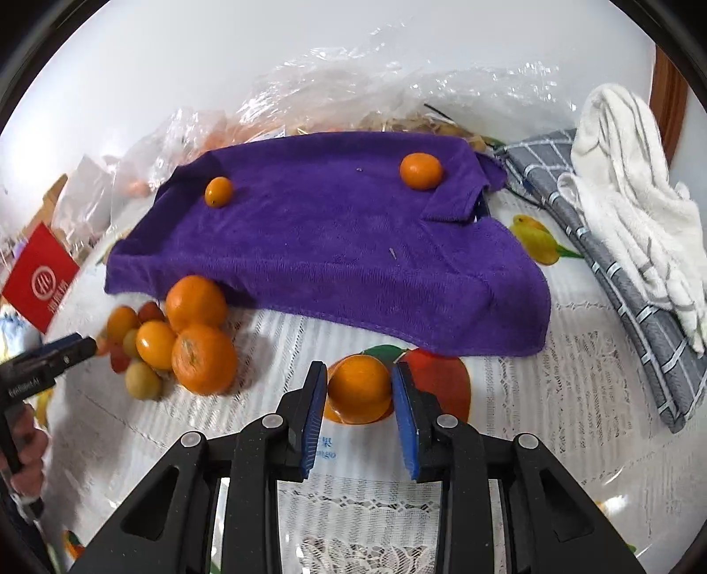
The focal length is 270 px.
How far off is pixel (424, 276) from whoever took this picture in centimeters? Answer in JSON. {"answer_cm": 13.3}
Distance of pixel (319, 407) from the lens in centimeters? Answer in JSON. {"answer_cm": 9.4}
Find the depth of pixel (507, 199). Use centimeters. Answer in JSON. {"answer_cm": 22.8}
Distance of pixel (461, 427) from camera < 10 centimetres? Answer in JSON. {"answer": true}
how far away is pixel (380, 429) from pixel (276, 144)
Use centimeters. Answer in JSON. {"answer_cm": 31.5}
Give the depth of pixel (276, 144) relative to the camera. Use centimeters. Answer in JSON. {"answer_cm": 27.9}
Tell me how far into the scene pixel (458, 246) sits, measured from the camera. Use centimeters. Answer in JSON. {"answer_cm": 18.2}
